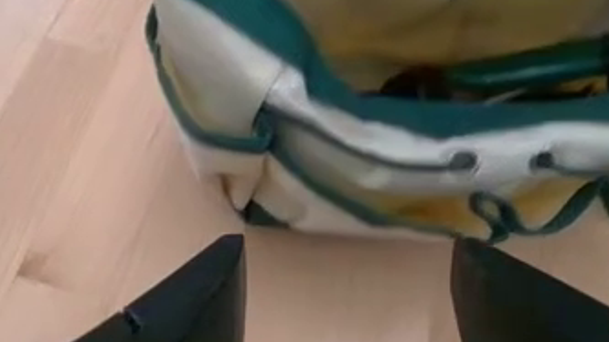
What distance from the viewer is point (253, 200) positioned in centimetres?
25.5

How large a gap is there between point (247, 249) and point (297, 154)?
9.5 cm

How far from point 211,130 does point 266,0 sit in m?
0.049

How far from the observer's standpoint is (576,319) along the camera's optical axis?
73mm

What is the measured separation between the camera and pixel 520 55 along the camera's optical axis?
9.28 inches

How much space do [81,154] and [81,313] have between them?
0.081 m

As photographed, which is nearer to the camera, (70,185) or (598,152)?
(598,152)

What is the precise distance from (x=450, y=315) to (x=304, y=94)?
0.141m

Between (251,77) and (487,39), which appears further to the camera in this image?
(487,39)

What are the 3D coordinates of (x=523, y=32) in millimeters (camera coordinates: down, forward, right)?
(-54, 228, 85)

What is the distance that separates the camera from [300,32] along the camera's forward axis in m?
0.174

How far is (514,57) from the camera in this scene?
0.775 feet

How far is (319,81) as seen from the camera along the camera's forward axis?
17.6cm

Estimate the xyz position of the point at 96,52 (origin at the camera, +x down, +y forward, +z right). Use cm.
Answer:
(-6.6, 32.5, -11.5)

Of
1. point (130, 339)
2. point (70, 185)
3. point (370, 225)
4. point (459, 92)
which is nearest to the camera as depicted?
point (130, 339)

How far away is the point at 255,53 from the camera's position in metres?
0.172

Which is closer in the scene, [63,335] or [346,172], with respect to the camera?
[346,172]

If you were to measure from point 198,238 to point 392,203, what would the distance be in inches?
4.38

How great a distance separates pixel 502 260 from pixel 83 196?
235 millimetres

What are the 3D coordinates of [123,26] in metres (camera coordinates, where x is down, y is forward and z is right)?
(-0.082, 0.334, -0.103)

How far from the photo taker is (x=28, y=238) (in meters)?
0.273

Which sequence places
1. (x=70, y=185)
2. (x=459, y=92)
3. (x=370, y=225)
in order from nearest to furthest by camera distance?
(x=370, y=225) → (x=459, y=92) → (x=70, y=185)

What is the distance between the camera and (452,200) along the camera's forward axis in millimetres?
194
